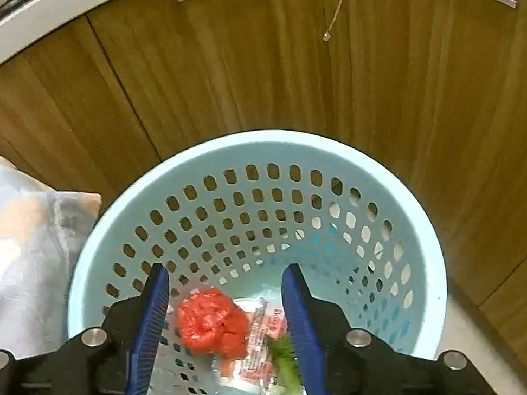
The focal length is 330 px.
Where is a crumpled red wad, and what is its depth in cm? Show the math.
Location: (209, 323)
Edge pixels: (174, 314), (249, 330)
Apparent size = √((249 - 174)² + (330 - 314)²) = 77 px
Actual size ≈ 8.6 cm
Depth = focal length · actual size / apparent size = 330 · 8.6 / 77 = 36.9 cm
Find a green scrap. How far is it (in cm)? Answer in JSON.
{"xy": [286, 366], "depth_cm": 34.3}
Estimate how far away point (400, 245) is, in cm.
22.1
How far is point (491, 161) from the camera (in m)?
0.42
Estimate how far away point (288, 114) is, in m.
0.68
